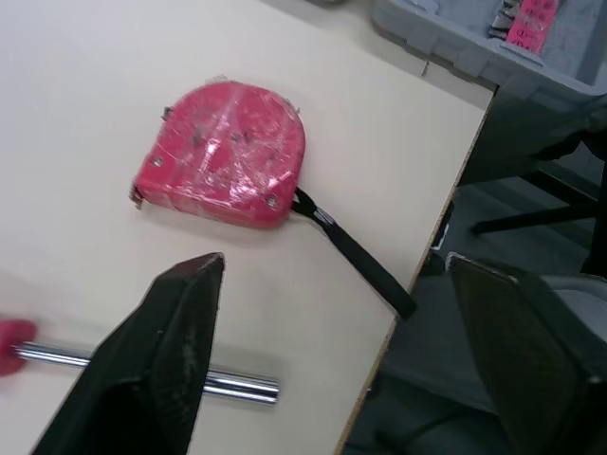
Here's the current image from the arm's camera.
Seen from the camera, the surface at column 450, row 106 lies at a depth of 183 mm.
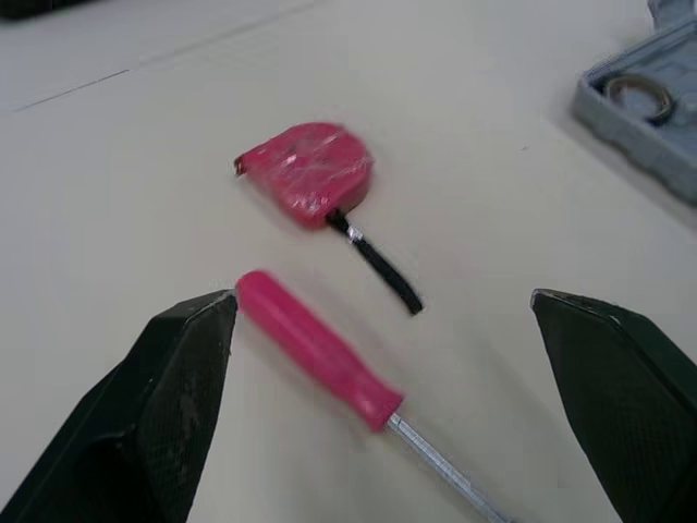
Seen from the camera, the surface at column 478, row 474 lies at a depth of 159 mm.
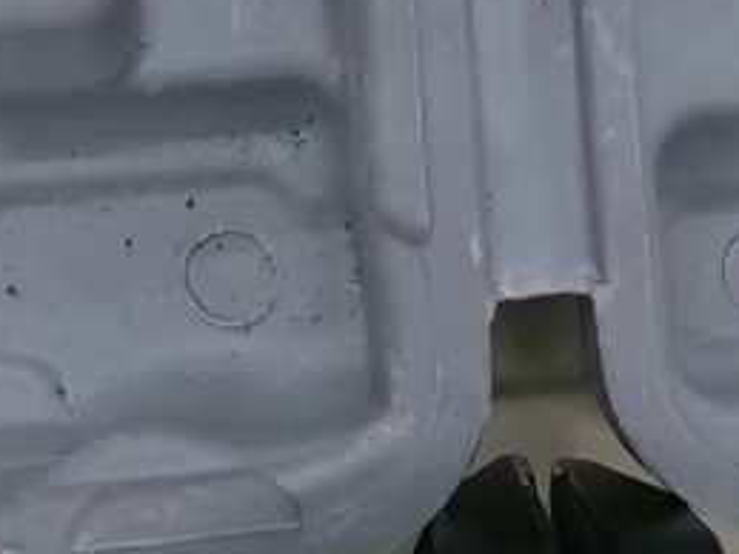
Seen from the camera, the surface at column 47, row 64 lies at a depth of 90 mm.
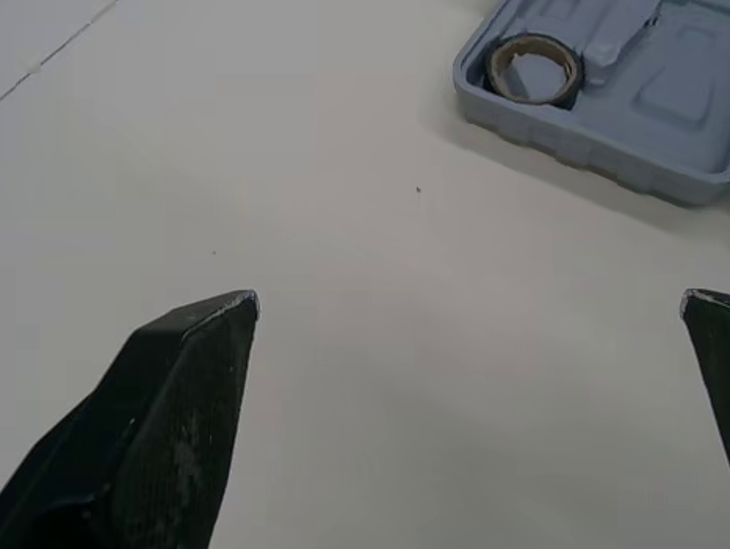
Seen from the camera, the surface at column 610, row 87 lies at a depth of 247 mm.
